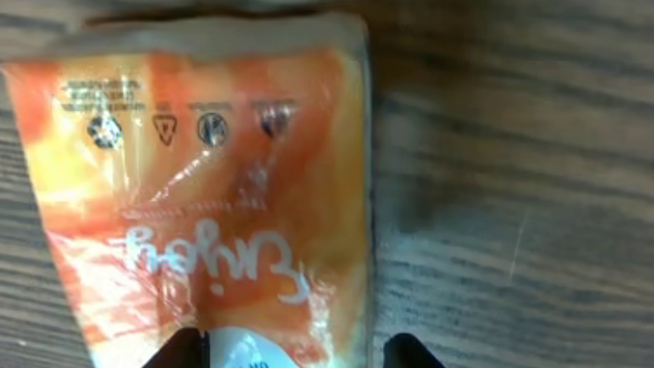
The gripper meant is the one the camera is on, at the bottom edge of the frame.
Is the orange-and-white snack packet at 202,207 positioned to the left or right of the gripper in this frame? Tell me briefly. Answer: Left!
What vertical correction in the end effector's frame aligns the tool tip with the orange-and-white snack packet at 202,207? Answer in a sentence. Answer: It's 2.7 centimetres up.
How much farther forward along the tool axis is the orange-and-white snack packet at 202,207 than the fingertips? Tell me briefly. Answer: Still 0.5 centimetres.
